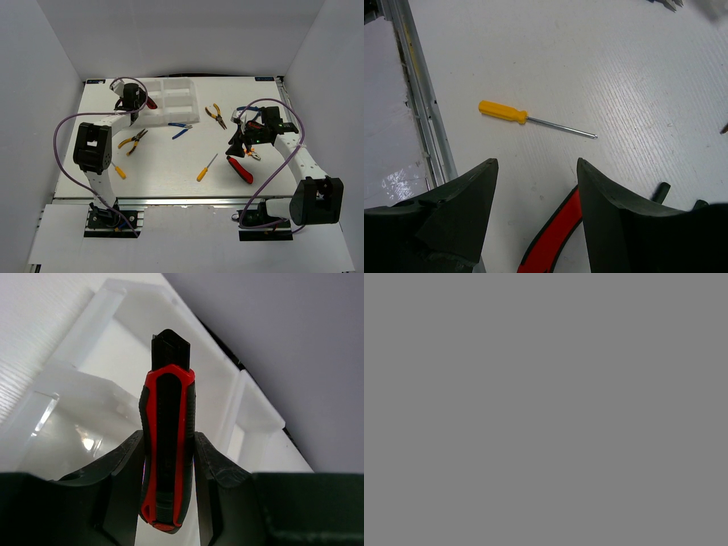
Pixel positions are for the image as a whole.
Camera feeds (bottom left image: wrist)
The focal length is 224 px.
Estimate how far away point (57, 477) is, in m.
0.207
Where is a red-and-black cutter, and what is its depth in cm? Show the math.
Location: (169, 404)
Edges: (143, 431), (194, 431)
Span in the image = 194 − 143 = 51 px
True span ≈ 3.0 cm
Depth = focal length × true span / span in the image = 224 × 3.0 / 51 = 13.2 cm
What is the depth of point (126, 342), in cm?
26.6
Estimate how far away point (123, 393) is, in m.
0.173
